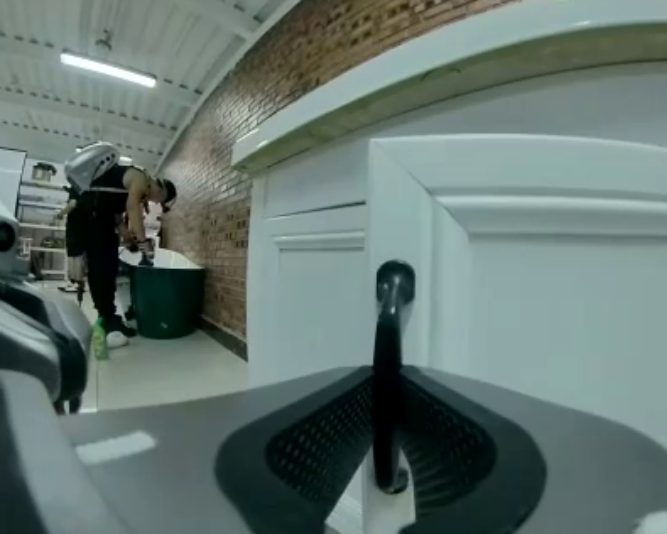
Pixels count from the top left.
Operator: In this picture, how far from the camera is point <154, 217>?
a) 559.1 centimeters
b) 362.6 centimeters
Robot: b
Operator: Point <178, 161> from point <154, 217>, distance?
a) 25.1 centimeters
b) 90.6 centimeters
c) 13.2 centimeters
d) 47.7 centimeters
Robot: b
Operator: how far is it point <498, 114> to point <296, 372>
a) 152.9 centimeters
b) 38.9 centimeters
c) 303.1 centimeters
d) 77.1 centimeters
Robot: b
